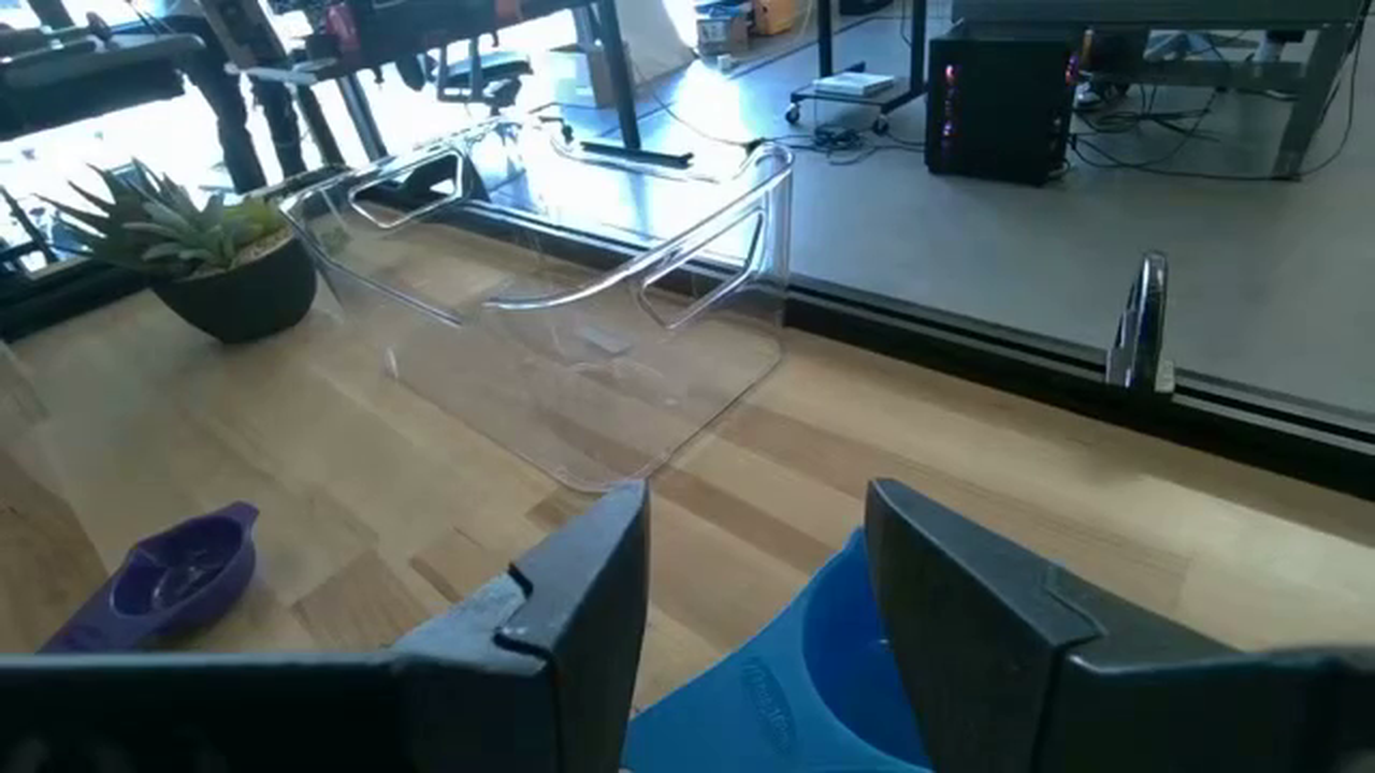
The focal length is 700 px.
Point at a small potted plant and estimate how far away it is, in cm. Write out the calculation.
Location: (222, 258)
Endpoints: (155, 292), (219, 196)
Size in the image = √((219 - 155)² + (292 - 196)²) = 115 px
Real size ≈ 7.5 cm
Depth = focal length · real size / size in the image = 700 · 7.5 / 115 = 45.7 cm
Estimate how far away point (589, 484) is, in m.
0.325
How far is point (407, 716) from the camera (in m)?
0.034
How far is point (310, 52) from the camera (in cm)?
216.3
